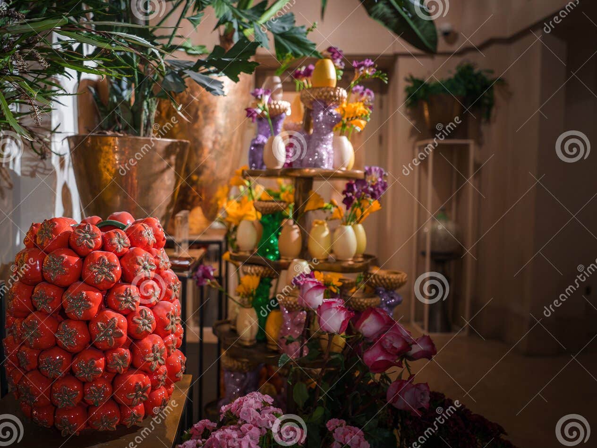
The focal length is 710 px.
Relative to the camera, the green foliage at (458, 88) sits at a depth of 13.3 ft.
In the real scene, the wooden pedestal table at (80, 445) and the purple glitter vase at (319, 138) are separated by 4.2 ft, point to point.
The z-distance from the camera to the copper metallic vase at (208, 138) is 8.3 ft.
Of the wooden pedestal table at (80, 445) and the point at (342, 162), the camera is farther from the point at (342, 162).
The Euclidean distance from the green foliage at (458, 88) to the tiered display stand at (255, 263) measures 7.5 ft.
